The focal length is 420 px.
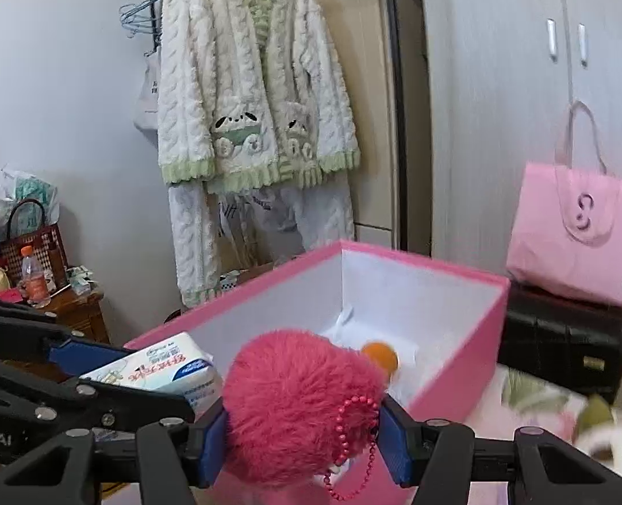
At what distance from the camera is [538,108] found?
846mm

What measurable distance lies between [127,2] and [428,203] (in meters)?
1.30

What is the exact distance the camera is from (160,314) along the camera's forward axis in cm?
164.6

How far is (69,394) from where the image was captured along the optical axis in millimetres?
116

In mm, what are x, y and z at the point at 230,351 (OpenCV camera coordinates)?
(-75, 92, 387)

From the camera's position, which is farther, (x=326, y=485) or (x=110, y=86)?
(x=110, y=86)

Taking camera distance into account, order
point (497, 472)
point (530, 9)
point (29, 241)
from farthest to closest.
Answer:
point (29, 241), point (530, 9), point (497, 472)

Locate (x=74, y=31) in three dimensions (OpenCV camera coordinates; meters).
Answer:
(-0.796, -0.792, 1.170)

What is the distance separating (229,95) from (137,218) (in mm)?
743

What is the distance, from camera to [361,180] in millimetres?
1325

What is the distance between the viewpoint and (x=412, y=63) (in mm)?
1218

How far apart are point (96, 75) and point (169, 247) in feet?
2.42

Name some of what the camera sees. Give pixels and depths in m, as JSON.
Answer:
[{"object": "compressible pink pompom", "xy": [296, 408], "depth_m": 0.120}]

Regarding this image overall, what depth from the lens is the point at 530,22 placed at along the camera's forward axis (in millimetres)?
787

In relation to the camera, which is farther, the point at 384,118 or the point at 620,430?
the point at 384,118

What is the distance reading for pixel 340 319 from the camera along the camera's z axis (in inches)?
20.45

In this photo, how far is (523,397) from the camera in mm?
371

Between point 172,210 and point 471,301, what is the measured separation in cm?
83.8
